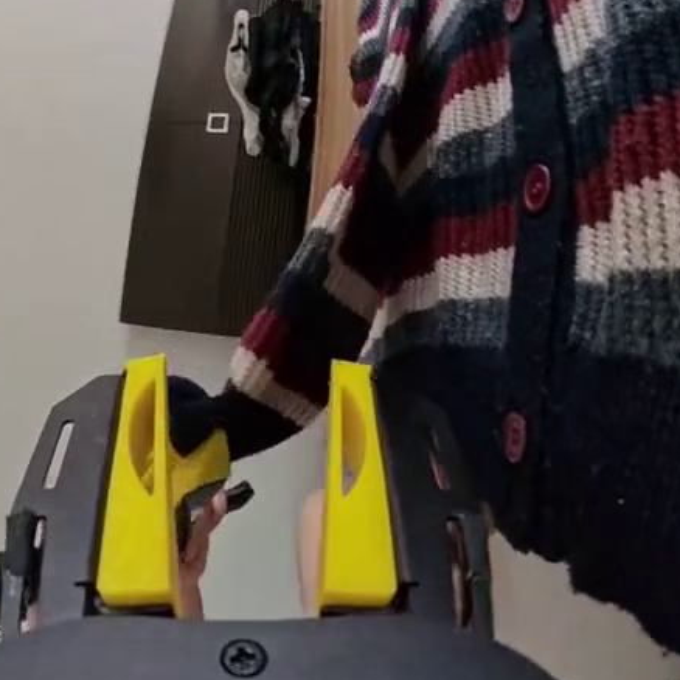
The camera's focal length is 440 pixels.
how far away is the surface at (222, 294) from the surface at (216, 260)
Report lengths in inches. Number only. 4.4
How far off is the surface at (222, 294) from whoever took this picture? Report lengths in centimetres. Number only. 136.6
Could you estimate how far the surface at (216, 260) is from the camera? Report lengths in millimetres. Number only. 1353
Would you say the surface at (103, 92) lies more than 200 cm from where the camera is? Nope.
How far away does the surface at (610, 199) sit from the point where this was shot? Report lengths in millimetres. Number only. 120
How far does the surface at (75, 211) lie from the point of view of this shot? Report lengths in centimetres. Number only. 136.8
